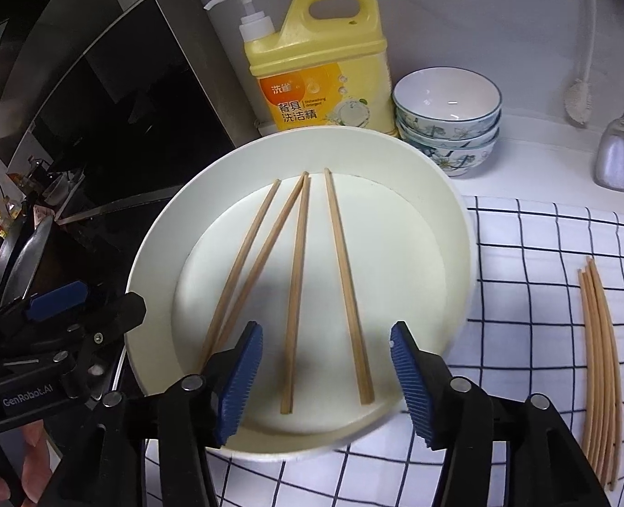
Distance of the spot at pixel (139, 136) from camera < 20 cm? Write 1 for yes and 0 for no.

0

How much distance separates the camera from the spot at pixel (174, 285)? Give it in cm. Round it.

Maybe 28 cm.

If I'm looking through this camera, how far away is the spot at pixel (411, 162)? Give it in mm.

The camera is 218 mm from the spot at pixel (411, 162).

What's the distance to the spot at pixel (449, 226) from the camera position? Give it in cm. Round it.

Looks like 19 cm.

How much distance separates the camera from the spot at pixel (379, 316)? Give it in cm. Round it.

Depth: 20 cm.

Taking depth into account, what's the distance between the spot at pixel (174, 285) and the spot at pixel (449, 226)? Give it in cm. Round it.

Roughly 27 cm.

